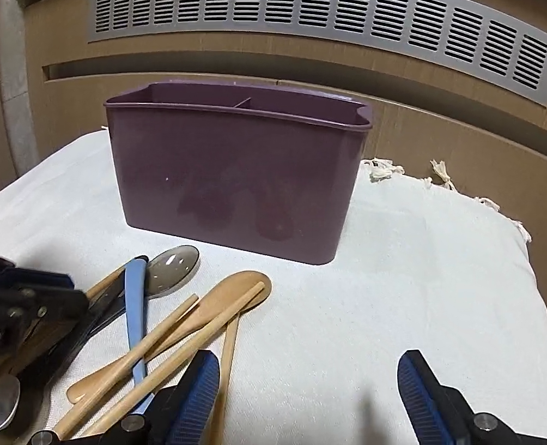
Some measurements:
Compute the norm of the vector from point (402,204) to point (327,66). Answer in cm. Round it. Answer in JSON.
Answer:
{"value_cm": 16}
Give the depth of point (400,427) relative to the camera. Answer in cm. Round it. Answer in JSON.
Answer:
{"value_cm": 14}
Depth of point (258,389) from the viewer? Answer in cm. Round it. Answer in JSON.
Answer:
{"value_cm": 16}
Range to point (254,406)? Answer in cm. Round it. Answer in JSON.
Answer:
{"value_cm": 15}
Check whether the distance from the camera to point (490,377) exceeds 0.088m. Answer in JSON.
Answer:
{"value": true}
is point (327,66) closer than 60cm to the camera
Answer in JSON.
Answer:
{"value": true}
